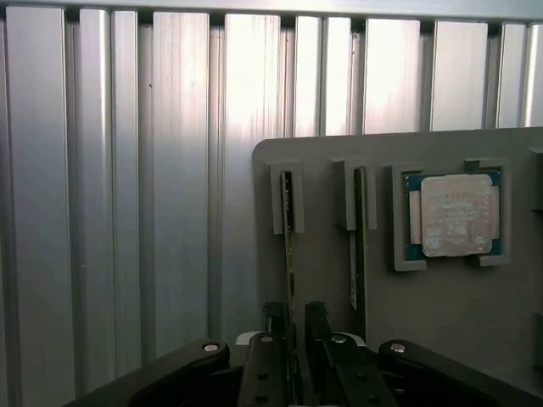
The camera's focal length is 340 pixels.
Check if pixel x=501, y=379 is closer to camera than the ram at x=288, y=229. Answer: no
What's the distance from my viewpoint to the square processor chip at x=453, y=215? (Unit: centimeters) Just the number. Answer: 17.5
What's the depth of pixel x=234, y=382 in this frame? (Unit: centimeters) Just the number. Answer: 9.4
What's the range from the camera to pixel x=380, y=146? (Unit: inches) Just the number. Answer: 7.3
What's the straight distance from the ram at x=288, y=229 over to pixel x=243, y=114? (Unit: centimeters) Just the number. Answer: 7.2
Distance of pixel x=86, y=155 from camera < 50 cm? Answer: yes
